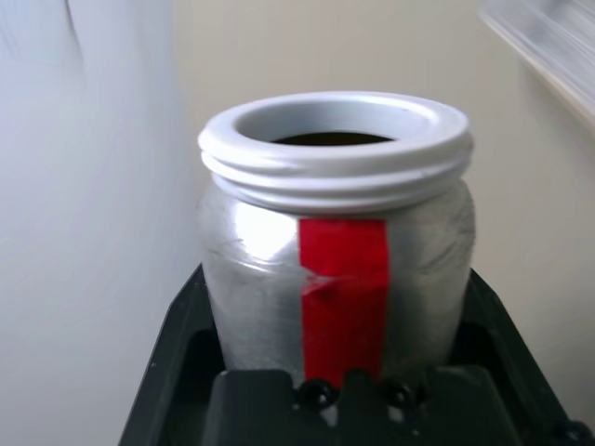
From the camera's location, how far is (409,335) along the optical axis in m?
0.069

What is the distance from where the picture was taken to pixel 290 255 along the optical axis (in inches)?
2.47

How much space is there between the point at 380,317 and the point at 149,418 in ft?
0.147

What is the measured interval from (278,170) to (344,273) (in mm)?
21

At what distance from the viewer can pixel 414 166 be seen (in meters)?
0.061

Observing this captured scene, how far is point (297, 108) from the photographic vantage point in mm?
97

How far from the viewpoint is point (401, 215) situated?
0.064m

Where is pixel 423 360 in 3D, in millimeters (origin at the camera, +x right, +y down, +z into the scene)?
(25, 28, 74)

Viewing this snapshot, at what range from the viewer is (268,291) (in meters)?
0.065

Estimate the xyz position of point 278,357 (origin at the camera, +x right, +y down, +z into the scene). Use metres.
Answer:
(-0.004, 0.026, 0.072)

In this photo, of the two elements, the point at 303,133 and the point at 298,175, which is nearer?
the point at 298,175

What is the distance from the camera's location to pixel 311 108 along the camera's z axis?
97 mm

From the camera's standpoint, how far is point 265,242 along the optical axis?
6.4 centimetres

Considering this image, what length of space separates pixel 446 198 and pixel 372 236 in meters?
0.017

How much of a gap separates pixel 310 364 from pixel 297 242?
25 mm

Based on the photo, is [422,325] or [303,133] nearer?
[422,325]

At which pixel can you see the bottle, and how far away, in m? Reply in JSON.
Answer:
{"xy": [337, 269], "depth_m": 0.062}
